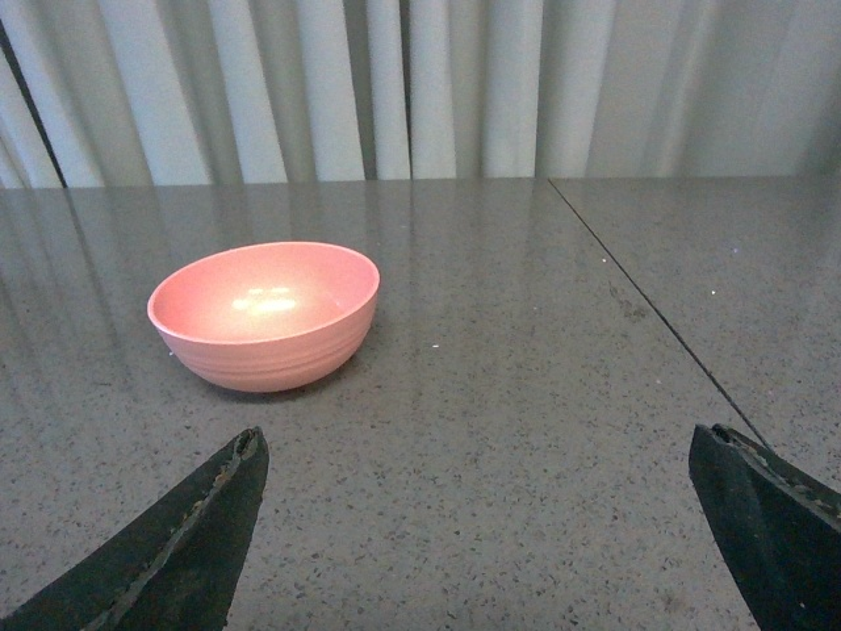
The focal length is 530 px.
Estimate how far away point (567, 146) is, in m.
0.726
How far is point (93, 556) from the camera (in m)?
0.066
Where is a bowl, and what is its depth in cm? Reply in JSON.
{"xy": [267, 316], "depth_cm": 37.3}
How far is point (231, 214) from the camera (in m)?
0.605
